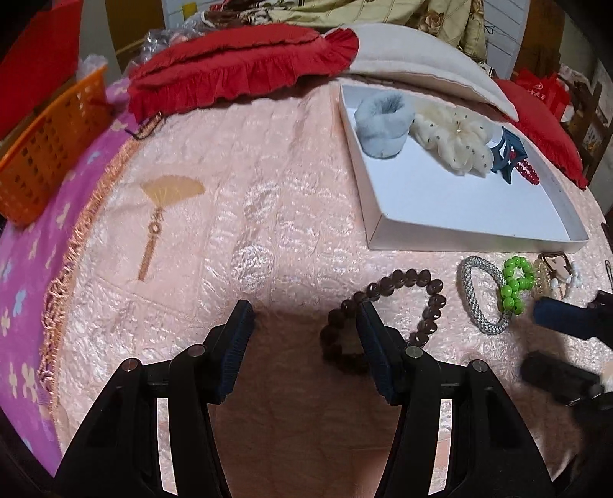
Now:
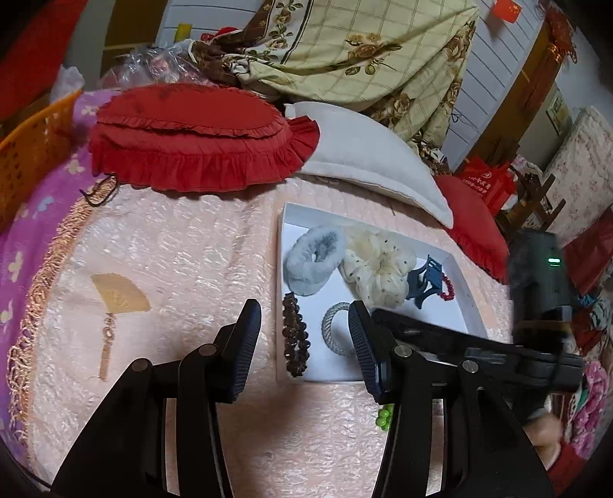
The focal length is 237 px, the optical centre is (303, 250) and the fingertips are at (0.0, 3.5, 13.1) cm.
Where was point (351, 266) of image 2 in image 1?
[426, 130]
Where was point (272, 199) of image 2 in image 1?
[327, 91]
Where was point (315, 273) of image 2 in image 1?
[388, 123]
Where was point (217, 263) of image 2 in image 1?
[279, 141]
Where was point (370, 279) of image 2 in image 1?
[450, 141]
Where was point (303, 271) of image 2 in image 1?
[374, 123]
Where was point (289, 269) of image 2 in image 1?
[358, 126]
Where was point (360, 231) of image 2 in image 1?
[426, 103]
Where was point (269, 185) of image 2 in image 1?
[320, 80]
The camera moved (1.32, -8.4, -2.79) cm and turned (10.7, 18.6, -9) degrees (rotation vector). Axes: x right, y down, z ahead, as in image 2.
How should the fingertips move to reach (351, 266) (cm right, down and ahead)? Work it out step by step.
In image 1: (426, 130)
Lens distortion: too large to triangulate
Depth by eye ~ 27.0 cm
Right of the camera = (x - centre x) * depth / focal length = (351 - 303) * 27.0 / 237 = 5.5 cm
Down from the camera = (y - centre y) * depth / focal length = (266 - 250) * 27.0 / 237 = 1.8 cm
Offset = (right, down, depth) - fingertips = (5.5, 1.8, 27.0) - (0.0, 3.5, 13.1) = (5.5, -1.7, 13.9) cm
Between the fingers? no
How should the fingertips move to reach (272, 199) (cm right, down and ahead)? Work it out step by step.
In image 1: (327, 91)
Lens distortion: too large to triangulate
Depth by eye ~ 30.9 cm
Right of the camera ~ -4.2 cm
Down from the camera ~ -6.8 cm
Offset = (right, down, depth) - fingertips = (-4.2, -6.8, 30.9) - (0.0, 3.5, 13.1) = (-4.2, -10.3, 17.8) cm
Between the fingers? no
